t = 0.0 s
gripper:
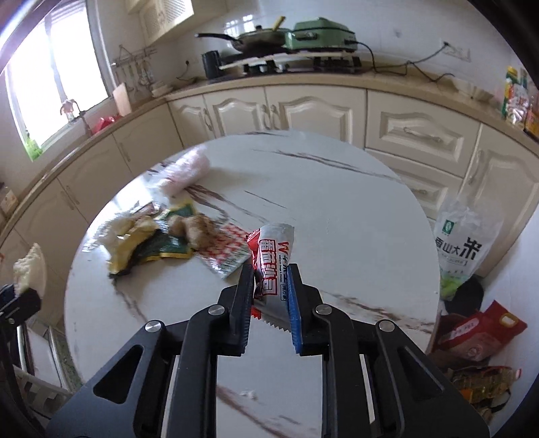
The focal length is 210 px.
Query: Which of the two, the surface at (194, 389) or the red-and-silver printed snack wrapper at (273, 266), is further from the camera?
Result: I'd go with the red-and-silver printed snack wrapper at (273, 266).
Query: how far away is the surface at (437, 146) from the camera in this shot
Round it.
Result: I'd estimate 20 in.
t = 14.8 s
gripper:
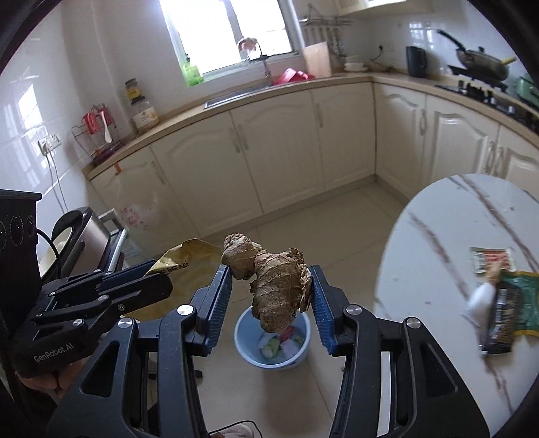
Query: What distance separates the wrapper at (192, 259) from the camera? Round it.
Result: Approximately 6 in.
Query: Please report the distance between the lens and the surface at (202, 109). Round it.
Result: Approximately 39 in.
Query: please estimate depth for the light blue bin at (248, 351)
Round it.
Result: Its depth is about 26 in.
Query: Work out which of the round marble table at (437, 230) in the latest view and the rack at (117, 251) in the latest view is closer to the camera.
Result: Going with the round marble table.
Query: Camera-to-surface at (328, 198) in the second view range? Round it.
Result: Estimated at 57 in.
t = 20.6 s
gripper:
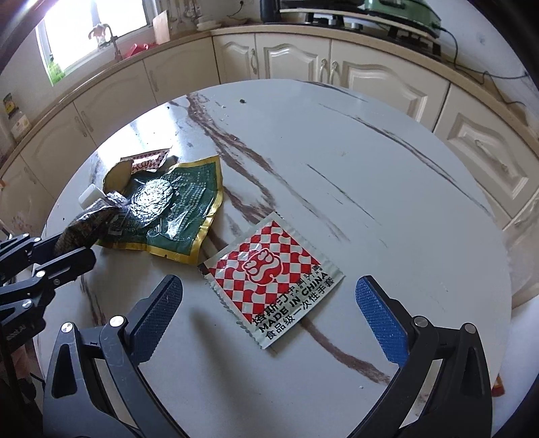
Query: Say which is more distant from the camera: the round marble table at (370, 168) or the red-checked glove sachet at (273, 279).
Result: I think the round marble table.
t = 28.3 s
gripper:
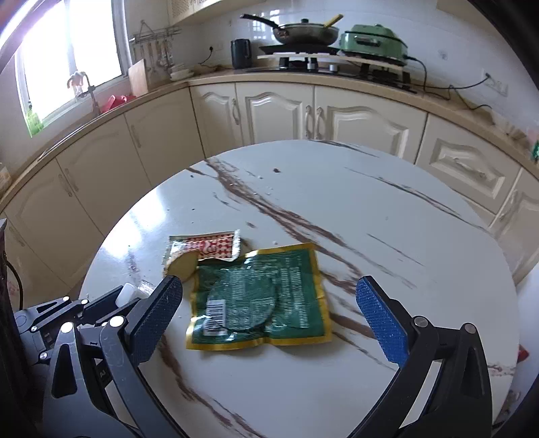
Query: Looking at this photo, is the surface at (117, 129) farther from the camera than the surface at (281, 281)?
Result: Yep.
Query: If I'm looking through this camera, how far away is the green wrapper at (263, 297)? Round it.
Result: Somewhere near 7 in.
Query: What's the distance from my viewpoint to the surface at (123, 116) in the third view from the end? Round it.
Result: I'd say 42 in.
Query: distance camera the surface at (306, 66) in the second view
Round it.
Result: 48 in, roughly.
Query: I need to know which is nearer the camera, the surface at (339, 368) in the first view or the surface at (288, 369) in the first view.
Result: Going with the surface at (339, 368) in the first view.
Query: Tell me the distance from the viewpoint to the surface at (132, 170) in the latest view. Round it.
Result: I'd estimate 40 in.
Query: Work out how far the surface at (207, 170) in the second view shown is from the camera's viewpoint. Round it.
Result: Approximately 43 in.
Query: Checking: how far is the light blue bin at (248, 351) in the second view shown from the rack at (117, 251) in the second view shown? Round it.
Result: roughly 24 in
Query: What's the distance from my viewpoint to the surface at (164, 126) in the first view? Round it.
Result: Roughly 49 in.
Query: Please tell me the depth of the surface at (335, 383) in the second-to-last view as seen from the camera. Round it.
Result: It's roughly 3 in from the lens.
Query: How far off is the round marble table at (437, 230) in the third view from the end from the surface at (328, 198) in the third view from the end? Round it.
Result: Around 50 in, point to point.
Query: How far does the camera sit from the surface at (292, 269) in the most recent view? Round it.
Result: Roughly 7 in.
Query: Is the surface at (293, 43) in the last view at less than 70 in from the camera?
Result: Yep.
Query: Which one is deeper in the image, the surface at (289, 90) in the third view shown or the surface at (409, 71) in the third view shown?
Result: The surface at (409, 71) in the third view shown is further away.
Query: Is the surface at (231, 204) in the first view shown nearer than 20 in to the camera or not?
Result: Yep.
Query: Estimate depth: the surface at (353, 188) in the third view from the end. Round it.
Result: I'd say 58 in.
